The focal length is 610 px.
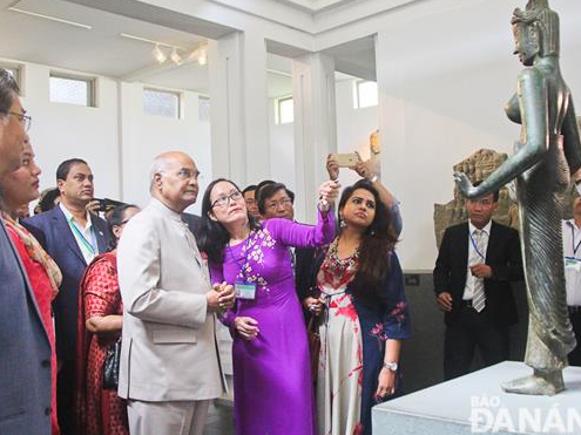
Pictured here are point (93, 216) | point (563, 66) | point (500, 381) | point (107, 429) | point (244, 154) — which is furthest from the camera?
point (244, 154)

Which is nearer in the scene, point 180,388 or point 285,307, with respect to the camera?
point 180,388

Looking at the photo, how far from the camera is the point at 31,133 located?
8.94 metres

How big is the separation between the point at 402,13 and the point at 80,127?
6258mm

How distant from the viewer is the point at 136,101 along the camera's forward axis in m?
10.4

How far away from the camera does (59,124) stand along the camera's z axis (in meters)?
9.42

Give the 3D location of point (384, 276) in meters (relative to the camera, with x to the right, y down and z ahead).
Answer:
(0.41, 0.26, 2.71)

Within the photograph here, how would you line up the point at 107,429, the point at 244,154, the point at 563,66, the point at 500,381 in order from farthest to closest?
the point at 244,154, the point at 563,66, the point at 107,429, the point at 500,381

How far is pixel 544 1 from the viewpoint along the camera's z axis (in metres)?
1.77

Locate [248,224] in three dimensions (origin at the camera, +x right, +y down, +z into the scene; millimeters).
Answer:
(-197, 33, 2838)

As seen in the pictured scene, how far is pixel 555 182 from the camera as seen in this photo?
1.76 m

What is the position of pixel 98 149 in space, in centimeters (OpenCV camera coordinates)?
(-318, -113, 997)

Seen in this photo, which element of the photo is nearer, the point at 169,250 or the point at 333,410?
the point at 169,250

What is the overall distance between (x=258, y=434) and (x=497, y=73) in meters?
3.30

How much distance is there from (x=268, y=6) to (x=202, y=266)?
3549 mm

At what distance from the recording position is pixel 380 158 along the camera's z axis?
541 cm

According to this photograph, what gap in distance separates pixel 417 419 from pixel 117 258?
3.87 ft

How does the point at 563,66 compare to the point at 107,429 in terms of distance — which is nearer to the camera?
the point at 107,429

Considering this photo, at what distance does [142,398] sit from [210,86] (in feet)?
12.0

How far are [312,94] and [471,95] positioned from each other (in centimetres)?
158

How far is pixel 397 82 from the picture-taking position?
206 inches

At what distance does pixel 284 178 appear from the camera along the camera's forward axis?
11284 millimetres

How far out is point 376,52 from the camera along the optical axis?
539cm
